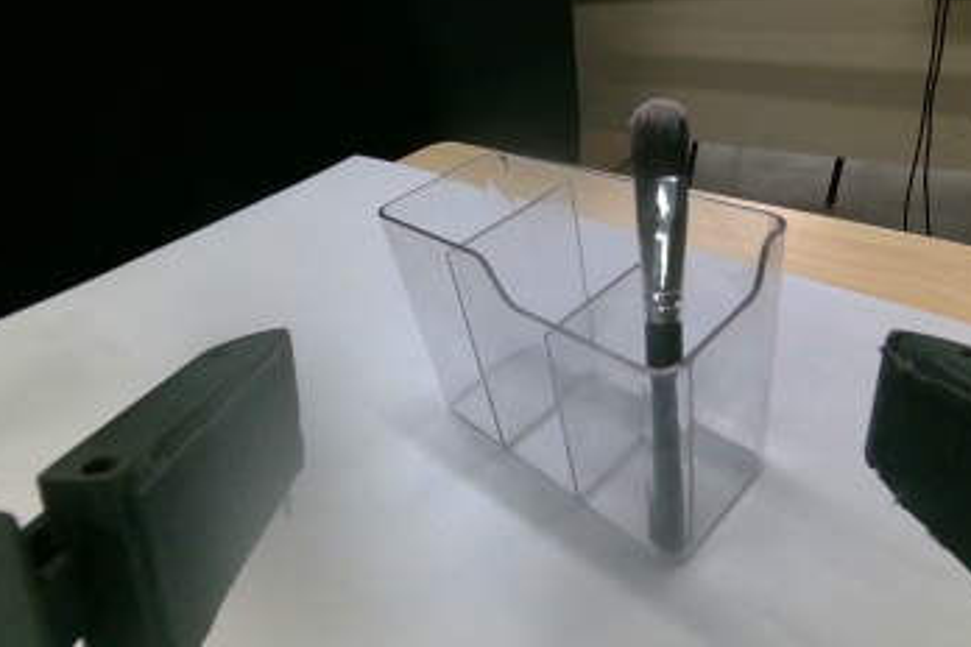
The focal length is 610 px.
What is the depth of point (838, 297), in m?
0.290
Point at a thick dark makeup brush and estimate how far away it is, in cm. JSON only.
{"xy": [659, 132], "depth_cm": 18.4}
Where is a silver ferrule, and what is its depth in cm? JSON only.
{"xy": [659, 191], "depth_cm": 18.7}
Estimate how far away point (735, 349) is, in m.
0.166
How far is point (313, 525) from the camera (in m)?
0.236
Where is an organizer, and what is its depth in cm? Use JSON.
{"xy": [512, 235], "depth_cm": 21.1}
